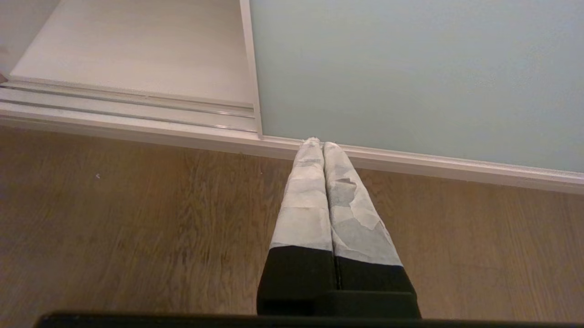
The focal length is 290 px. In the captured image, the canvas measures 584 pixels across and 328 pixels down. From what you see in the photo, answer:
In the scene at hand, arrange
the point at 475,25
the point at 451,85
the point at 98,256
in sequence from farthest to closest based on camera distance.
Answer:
the point at 98,256, the point at 451,85, the point at 475,25

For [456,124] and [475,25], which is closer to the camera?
[475,25]

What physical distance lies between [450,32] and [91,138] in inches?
33.47

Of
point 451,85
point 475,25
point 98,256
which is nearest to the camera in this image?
point 475,25

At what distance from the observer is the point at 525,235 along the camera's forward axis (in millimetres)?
724

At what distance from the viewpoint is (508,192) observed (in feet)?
2.531

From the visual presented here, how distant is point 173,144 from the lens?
0.776 metres

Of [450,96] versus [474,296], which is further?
[474,296]

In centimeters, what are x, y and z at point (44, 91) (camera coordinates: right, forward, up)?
(-63.8, 74.2, 18.9)

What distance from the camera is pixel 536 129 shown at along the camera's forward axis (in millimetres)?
580

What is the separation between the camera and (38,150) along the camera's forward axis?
752mm

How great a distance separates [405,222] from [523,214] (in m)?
0.312

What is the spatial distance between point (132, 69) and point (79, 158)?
26.8cm

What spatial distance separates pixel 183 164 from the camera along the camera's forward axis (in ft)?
2.489

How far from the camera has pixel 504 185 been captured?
0.782 metres

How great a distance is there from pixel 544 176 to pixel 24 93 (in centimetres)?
133.6

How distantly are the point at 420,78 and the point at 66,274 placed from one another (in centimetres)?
82.1

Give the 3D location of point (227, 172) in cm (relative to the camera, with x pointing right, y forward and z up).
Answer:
(-17.0, 75.6, -1.8)

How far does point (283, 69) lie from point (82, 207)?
23.31 inches

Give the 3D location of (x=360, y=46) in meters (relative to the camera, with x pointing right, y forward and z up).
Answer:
(0.101, 0.440, 0.179)

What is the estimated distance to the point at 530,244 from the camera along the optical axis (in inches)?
28.20

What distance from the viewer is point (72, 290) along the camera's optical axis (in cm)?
62.5

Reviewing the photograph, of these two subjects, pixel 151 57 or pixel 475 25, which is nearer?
pixel 475 25
